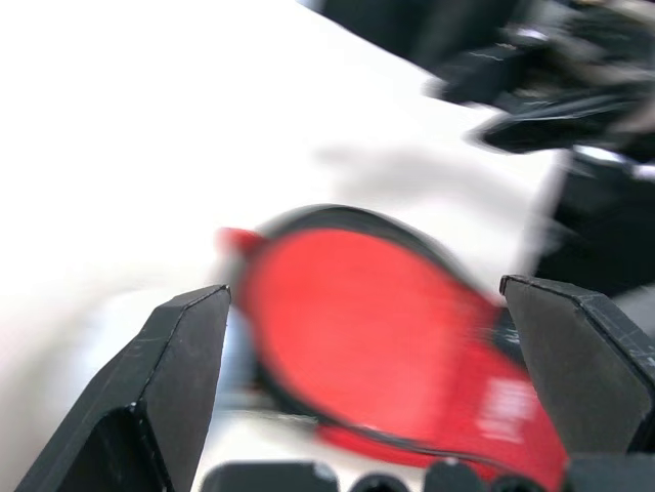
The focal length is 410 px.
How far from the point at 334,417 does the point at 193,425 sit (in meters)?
0.16

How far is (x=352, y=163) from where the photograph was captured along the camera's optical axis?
38.0cm

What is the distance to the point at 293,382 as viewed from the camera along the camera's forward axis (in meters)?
0.23

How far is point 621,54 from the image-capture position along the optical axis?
0.660 feet

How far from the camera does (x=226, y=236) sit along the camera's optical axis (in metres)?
0.28

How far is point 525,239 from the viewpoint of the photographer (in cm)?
39.8

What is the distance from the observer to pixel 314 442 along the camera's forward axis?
21.8 cm

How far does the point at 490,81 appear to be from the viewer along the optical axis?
25.2cm

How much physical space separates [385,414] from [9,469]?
7.01 inches

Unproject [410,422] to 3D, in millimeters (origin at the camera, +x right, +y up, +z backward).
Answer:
(48, -100, -230)

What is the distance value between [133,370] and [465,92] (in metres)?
0.26

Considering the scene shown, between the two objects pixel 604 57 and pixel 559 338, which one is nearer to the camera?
pixel 559 338

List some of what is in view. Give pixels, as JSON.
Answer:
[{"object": "case", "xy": [378, 328]}]

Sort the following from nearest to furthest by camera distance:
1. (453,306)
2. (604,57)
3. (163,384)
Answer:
(163,384)
(604,57)
(453,306)

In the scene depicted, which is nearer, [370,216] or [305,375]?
[305,375]

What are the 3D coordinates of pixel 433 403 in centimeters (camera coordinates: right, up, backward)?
(6.3, -9.2, -23.8)

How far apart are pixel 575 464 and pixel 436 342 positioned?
0.22 meters

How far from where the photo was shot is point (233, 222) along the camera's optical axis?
28.8 centimetres
